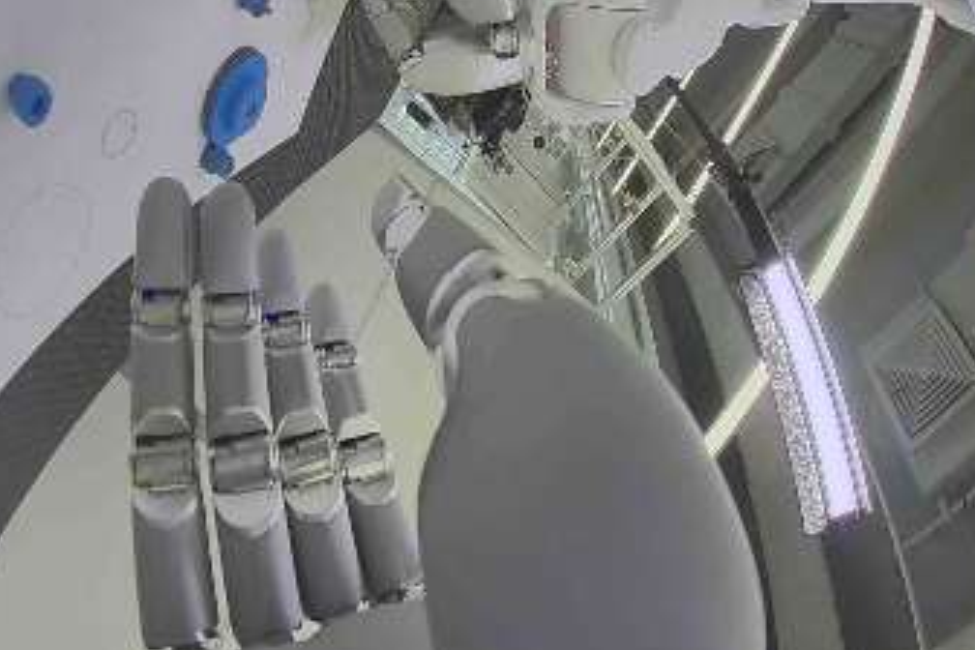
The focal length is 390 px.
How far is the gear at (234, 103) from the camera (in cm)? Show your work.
Physical span ≈ 5.9 cm
Endpoints: (224, 145), (248, 46)
Span in pixels = √((248 - 224)² + (145 - 46)²) = 102 px
Distance = focal length × physical span / span in pixels = 390 × 5.9 / 102 = 22.6 cm
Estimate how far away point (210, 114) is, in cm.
21.9
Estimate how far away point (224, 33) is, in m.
0.192
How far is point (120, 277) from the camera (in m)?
0.234
